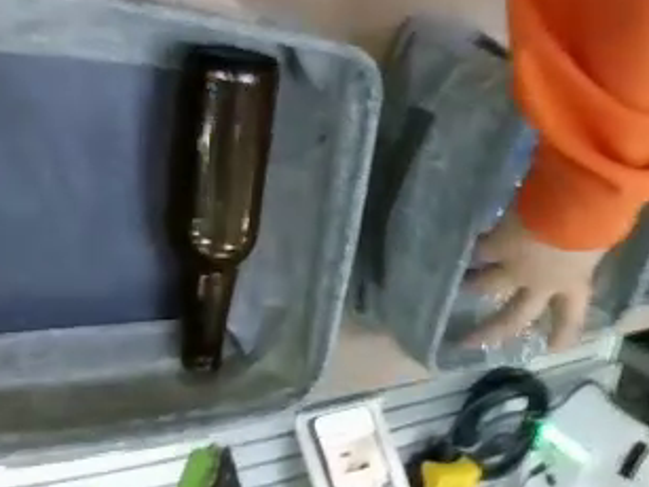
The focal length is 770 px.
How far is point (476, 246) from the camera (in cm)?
47.7
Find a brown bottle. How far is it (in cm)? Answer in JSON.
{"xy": [227, 96], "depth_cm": 38.9}
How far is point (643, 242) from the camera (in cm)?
68.5
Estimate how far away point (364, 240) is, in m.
0.545
